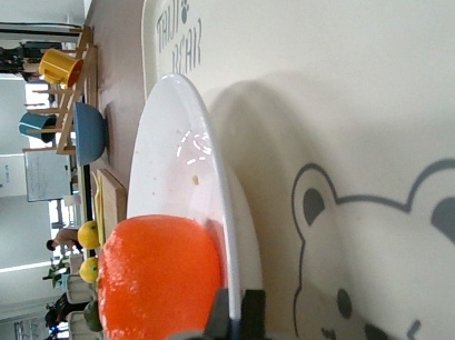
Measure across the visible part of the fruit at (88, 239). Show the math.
True size ≈ 6.8 cm
Opposite edges: (86, 222), (90, 249)
Size in the image = √((90 − 86)² + (249 − 222)²) = 27 px
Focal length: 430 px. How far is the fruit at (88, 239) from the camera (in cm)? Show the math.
Depth = focal length × true size / size in the image = 430 × 6.8 / 27 = 108.3 cm
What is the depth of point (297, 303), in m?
0.188
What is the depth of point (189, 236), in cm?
21.7
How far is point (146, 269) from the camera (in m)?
0.198
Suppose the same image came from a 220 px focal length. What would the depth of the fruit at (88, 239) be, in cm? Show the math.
Depth = focal length × true size / size in the image = 220 × 6.8 / 27 = 55.4 cm
